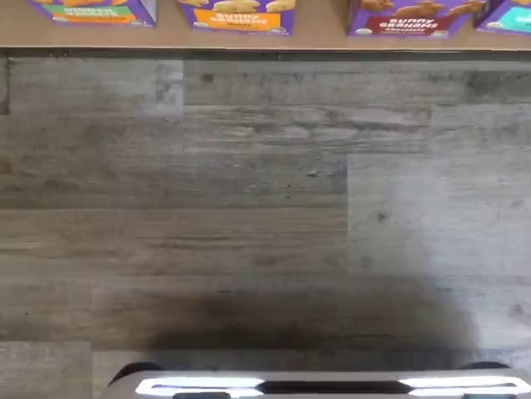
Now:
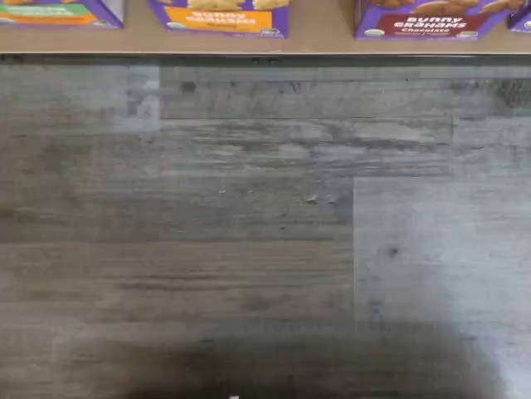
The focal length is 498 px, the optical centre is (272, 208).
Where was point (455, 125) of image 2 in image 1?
[432, 111]
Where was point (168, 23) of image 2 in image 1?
[194, 23]
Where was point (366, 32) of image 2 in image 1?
[357, 31]
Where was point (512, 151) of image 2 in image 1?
[480, 132]
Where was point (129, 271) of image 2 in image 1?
[158, 233]
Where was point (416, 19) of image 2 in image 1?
[397, 20]
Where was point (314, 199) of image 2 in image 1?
[314, 172]
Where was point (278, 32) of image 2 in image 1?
[285, 30]
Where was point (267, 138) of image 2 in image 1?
[274, 121]
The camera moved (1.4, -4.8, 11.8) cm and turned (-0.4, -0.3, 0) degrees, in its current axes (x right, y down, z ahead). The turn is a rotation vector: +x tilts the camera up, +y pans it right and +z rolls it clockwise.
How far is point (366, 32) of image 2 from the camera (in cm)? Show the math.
In image 1: (357, 31)
Lens distortion: small
Without the rotation = (357, 31) rotated by (0.4, 0.3, 0) degrees = (360, 27)
Parallax in x = 360 − 366 = -6 px, too small to triangulate
Estimated depth ≈ 54.5 cm
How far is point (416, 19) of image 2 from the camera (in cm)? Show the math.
In image 1: (397, 20)
Lens distortion: small
Without the rotation = (397, 20) rotated by (0.4, 0.3, 0) degrees = (400, 16)
Parallax in x = 400 − 416 = -16 px
Pixels from centre = 400 − 272 = 128 px
Depth = (focal length × move right − pixels from centre × move ahead) ÷ parallax = (498 × 1.4 − 128 × 11.8) ÷ (-16) = (697.2 − 1510.4) ÷ (-16) = -813.2 ÷ (-16) = 50.8 cm
